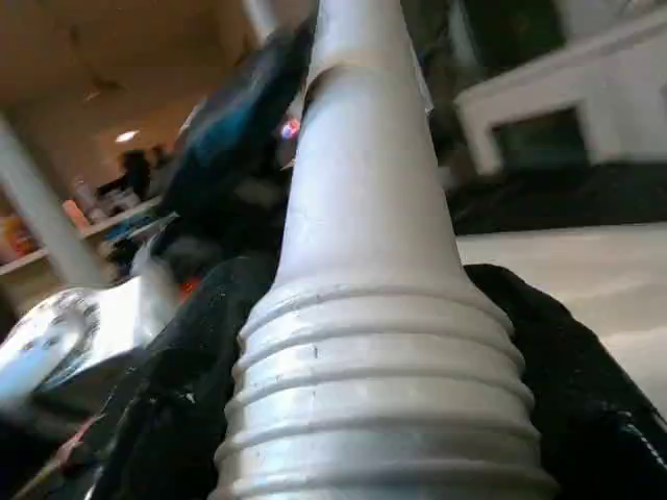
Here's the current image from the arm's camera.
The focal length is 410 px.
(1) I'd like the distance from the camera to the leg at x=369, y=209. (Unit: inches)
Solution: That's 3.2 in.
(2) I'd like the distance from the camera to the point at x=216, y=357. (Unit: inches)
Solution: That's 2.7 in.
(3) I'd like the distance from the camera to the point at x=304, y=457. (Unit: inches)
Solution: That's 2.1 in.
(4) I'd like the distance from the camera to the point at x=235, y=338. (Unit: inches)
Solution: That's 2.9 in.
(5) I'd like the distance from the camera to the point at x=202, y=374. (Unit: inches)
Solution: That's 2.6 in.
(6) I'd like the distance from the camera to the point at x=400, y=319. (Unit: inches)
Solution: That's 2.4 in.
